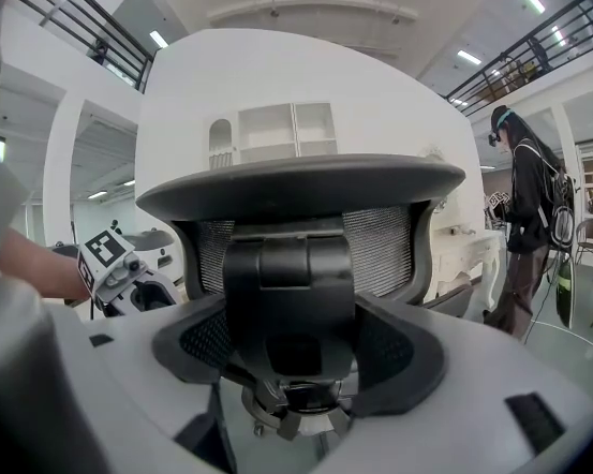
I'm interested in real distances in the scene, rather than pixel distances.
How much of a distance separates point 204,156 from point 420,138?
186.6cm

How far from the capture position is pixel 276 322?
0.290 ft

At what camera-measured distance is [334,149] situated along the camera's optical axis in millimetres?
1009

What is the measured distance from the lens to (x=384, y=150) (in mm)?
1142

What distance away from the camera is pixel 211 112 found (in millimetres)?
1099

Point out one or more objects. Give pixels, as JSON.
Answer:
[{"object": "black back bracket", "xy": [290, 282]}, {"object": "headrest", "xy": [306, 188]}]

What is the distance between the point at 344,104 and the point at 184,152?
148.1 centimetres

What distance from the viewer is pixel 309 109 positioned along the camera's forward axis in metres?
0.981

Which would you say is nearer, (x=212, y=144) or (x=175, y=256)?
(x=212, y=144)

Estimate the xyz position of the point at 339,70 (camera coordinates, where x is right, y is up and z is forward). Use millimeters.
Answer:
(401, 1520, 1010)

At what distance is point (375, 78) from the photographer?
101.8 cm

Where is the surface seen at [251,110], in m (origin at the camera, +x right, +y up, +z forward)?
(-0.334, 0.913, 0.952)

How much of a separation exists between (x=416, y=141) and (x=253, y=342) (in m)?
1.786

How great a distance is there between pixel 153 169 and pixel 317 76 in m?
1.804

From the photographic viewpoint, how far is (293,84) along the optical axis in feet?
3.422

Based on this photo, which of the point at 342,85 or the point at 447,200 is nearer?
the point at 342,85

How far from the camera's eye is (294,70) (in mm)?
1015
